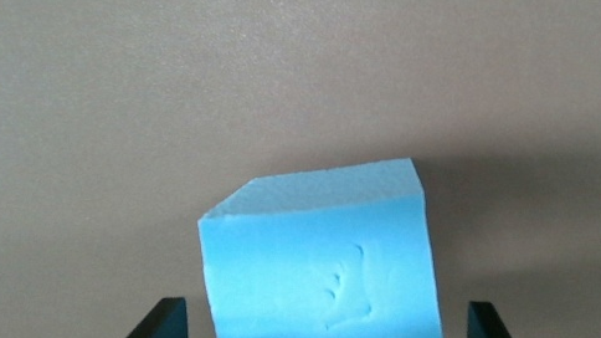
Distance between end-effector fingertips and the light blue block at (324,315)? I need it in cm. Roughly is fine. 5cm.
